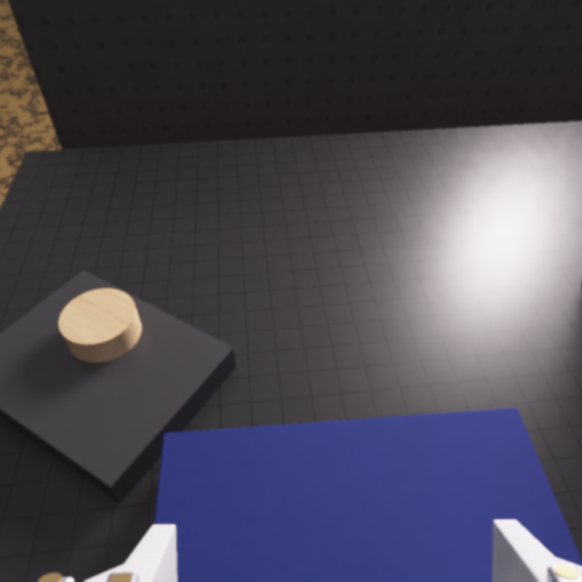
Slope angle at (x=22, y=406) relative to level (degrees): 0°
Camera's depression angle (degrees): 46°
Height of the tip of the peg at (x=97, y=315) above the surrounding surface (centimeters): 1.6 centimetres
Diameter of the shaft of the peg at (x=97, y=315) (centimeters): 4.1 centimetres
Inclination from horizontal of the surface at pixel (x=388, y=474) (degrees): 0°
